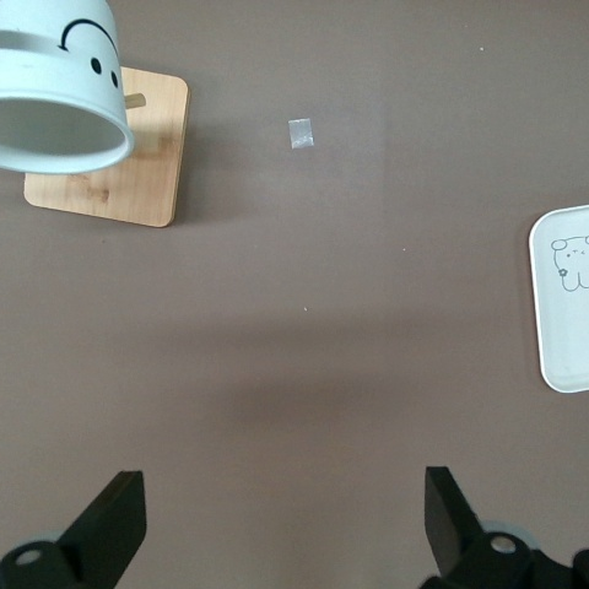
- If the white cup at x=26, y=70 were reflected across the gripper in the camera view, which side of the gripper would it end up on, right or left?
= right
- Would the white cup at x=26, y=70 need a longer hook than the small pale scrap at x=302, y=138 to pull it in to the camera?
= no
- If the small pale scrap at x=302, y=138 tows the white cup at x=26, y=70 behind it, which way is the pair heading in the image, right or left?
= right
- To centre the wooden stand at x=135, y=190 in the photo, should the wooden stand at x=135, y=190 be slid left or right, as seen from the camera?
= right
